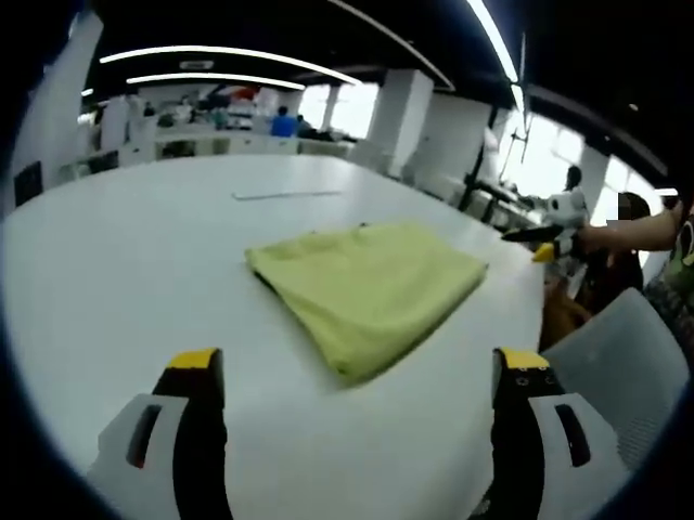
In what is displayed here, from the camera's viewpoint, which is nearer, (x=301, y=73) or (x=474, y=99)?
(x=474, y=99)

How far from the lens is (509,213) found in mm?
1857

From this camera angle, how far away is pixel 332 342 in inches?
6.99

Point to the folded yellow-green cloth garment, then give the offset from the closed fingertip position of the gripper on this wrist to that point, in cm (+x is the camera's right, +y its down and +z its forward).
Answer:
(370, 284), offset (1.9, -1.5, 14.8)

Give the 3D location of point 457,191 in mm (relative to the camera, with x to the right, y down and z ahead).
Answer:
(1009, -631, 2093)

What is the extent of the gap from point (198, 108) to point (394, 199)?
20.132 feet

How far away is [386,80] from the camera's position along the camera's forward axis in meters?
3.73

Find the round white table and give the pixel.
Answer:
(130, 260)

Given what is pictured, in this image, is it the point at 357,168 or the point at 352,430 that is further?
the point at 357,168

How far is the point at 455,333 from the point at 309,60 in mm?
5978

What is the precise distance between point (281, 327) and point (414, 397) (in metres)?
0.13

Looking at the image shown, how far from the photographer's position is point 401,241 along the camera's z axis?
15.76 inches

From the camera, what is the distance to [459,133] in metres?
3.91

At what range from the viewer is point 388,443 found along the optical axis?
11.8 cm

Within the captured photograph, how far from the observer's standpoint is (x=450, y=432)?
5.01 inches

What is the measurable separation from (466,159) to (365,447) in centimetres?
484.5

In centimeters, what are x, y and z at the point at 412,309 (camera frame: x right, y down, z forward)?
(6.2, 6.1, 24.5)

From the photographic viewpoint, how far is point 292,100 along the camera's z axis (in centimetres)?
551.1

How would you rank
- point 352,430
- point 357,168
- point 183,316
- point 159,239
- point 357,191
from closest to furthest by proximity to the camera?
point 352,430, point 183,316, point 159,239, point 357,191, point 357,168
